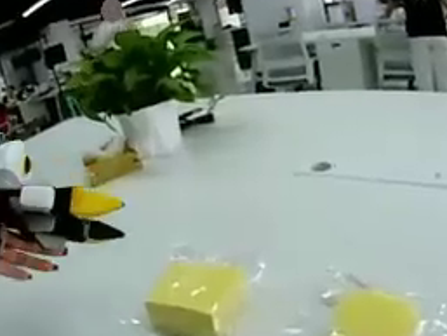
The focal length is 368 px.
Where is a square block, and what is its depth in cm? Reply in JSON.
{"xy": [197, 301], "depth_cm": 35.4}
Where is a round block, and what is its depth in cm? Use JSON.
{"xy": [374, 331], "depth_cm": 26.5}
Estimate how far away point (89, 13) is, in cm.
524.4
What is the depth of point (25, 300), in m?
0.504
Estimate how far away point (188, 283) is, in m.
0.384
